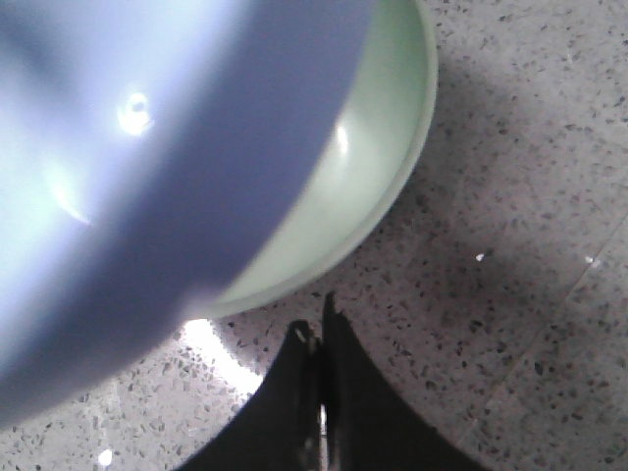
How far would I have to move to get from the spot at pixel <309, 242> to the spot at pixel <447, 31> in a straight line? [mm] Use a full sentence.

The Euclidean distance from the spot at pixel <309, 242> to the spot at pixel <447, 31> measures 96 mm.

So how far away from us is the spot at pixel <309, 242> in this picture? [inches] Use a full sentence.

The depth of the spot at pixel <309, 242> is 6.2 in.

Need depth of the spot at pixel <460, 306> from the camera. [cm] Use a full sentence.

Measured from the camera, the spot at pixel <460, 306> is 15.3 cm away.

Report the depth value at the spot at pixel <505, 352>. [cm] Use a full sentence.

Seen from the camera, the spot at pixel <505, 352> lies at a depth of 14.7 cm.

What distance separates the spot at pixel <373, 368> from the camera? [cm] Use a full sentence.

Relative to the camera, the spot at pixel <373, 368> sits at a depth of 8.9 cm.

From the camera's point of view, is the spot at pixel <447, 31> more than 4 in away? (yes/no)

yes

